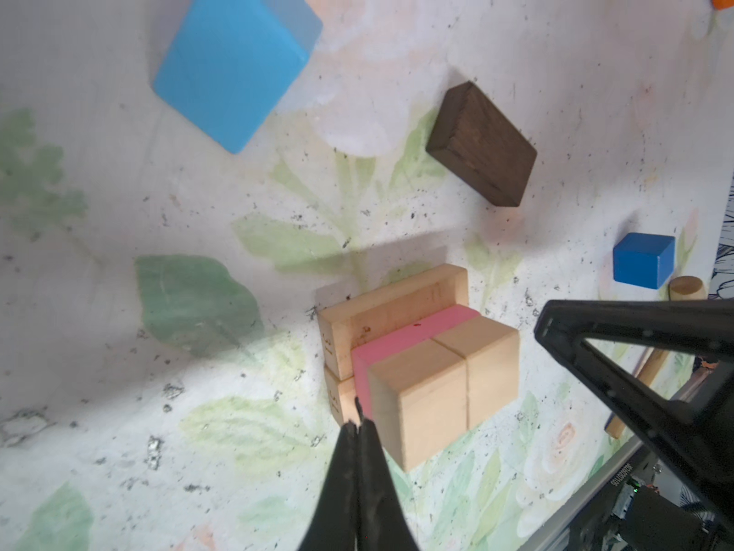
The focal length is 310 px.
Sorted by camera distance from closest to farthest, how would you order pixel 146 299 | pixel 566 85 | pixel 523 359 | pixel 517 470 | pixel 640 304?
pixel 146 299 < pixel 640 304 < pixel 566 85 < pixel 523 359 < pixel 517 470

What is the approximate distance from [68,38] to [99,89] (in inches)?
0.47

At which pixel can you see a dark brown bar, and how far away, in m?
(483, 143), 0.142 m

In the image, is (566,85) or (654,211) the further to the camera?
(654,211)

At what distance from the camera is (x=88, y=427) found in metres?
0.097

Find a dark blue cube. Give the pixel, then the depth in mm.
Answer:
(643, 260), 250 mm

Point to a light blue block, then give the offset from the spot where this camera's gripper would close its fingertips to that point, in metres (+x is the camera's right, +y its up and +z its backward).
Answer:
[230,71], offset (-0.035, 0.101, 0.012)

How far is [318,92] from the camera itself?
113 mm

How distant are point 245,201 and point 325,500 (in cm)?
8.7

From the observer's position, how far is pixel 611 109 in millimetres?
221

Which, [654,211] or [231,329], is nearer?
[231,329]

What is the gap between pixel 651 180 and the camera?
277 mm

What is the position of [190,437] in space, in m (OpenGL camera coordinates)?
(-0.065, -0.055, -0.114)

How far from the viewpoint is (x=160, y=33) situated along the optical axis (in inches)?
3.39

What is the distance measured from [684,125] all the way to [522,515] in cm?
35.9

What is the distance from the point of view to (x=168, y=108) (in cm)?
9.0

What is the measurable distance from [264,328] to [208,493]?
0.064m

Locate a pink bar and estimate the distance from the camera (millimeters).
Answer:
(410,334), 130 millimeters

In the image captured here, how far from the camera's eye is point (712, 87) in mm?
308

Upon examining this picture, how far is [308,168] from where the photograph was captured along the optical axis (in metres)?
0.116

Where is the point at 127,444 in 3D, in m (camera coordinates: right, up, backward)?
(-0.081, -0.053, -0.104)
